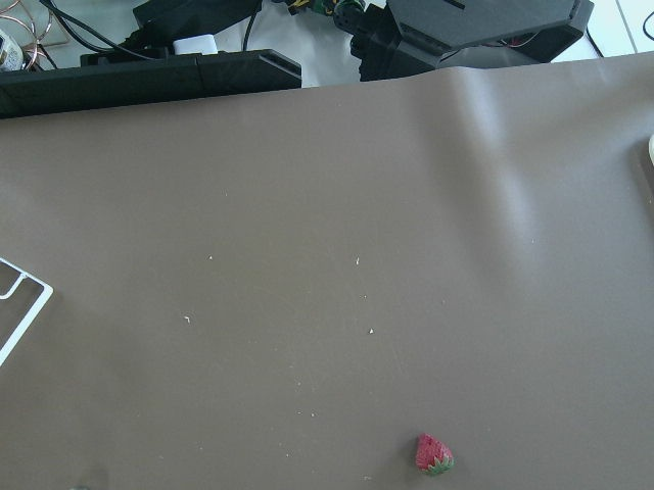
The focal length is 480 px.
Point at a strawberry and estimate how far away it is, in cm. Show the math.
Location: (433, 454)
Endpoints: (419, 467), (443, 443)
Apparent size = √((443 - 419)² + (467 - 443)²) = 34 px
Real size ≈ 3.0 cm
Depth = focal length × real size / apparent size = 480 × 3.0 / 34 = 42.4 cm
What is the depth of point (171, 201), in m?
0.48
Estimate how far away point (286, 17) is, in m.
0.67
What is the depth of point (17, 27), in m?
0.57
